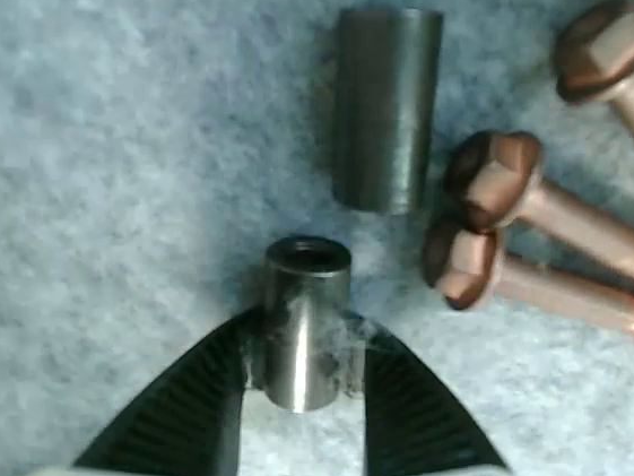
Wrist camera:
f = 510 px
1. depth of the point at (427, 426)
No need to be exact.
0.09 m
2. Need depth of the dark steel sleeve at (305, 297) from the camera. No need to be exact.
0.10 m
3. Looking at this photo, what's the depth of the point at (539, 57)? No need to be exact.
0.09 m
